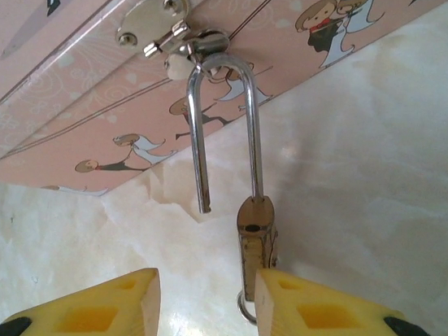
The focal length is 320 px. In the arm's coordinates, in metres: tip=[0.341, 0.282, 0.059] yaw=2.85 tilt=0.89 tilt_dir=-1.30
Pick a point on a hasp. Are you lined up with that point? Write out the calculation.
Hasp: pixel (159, 19)
Spot straight below the gripper: (238, 276)
Offset right in the picture ≈ 0.005 m, after correcting for the viewing angle (in raw pixels, the point is left of the landing spot)
Offset up in the picture ≈ 0.068 m
Picture right, in the arm's axes = (cos(yaw), sin(yaw)) = (cos(2.85), sin(2.85)) = (-0.958, 0.287)
Picture up, in the arm's axes = (-sin(yaw), cos(yaw)) = (-0.287, -0.958)
Move = offset right × picture right + offset up × picture up = 0.005 × (-0.958, 0.287) + 0.068 × (-0.287, -0.958) = (-0.024, -0.064) m
New position = tip + move = (0.341, 0.282) + (-0.024, -0.064) = (0.317, 0.218) m
Distance to move = √((-0.024)² + (-0.064)²) = 0.068 m
Lined up (within 0.02 m)? 0.068 ≥ 0.02, so no
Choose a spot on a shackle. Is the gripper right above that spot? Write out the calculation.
Shackle: pixel (253, 120)
Spot straight below the gripper: (238, 276)
Offset right in the picture ≈ 0.013 m
Offset up in the picture ≈ 0.050 m
Picture right, in the arm's axes = (cos(yaw), sin(yaw)) = (cos(2.85), sin(2.85)) = (-0.958, 0.287)
Picture up, in the arm's axes = (-sin(yaw), cos(yaw)) = (-0.287, -0.958)
Move = offset right × picture right + offset up × picture up = 0.013 × (-0.958, 0.287) + 0.050 × (-0.287, -0.958) = (-0.027, -0.044) m
New position = tip + move = (0.341, 0.282) + (-0.027, -0.044) = (0.314, 0.238) m
Distance to move = √((-0.027)² + (-0.044)²) = 0.052 m
Lined up (within 0.02 m)? 0.052 ≥ 0.02, so no
